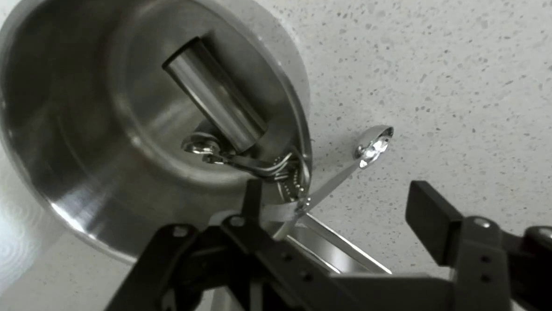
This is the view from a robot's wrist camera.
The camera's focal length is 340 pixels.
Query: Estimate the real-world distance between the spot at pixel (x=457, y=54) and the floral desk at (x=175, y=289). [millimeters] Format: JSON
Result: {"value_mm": null}
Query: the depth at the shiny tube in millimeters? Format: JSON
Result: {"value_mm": 228}
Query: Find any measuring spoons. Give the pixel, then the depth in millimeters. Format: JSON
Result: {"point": [327, 190], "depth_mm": 292}
